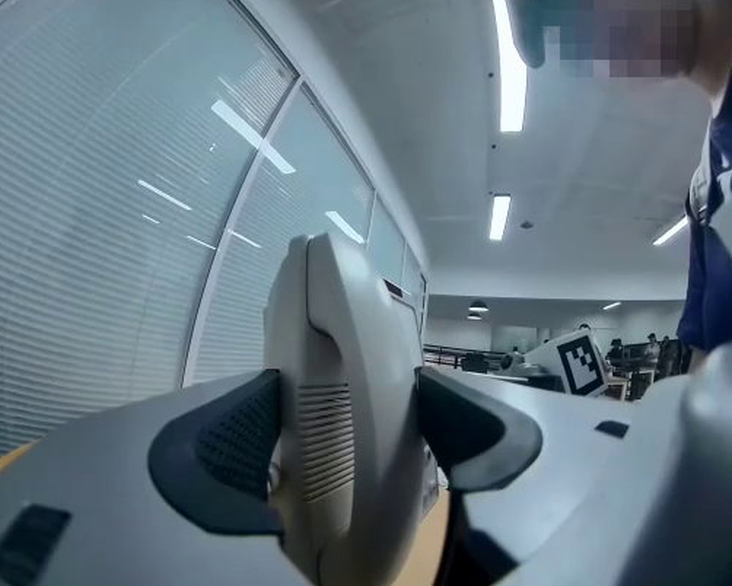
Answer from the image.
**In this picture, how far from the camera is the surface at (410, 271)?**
Roughly 316.6 cm.

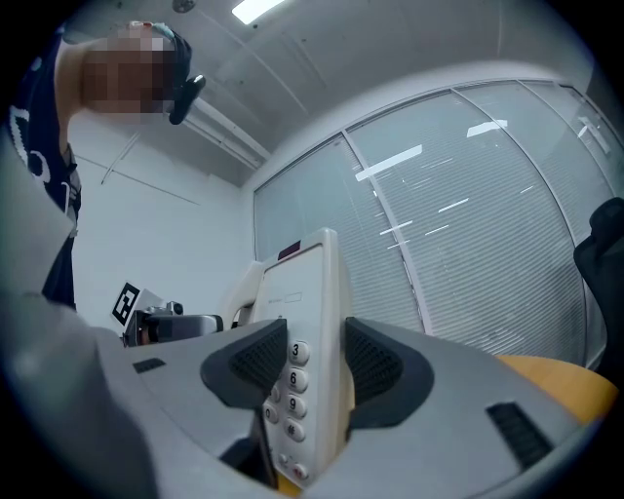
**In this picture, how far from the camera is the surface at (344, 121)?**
Roughly 106.3 cm.

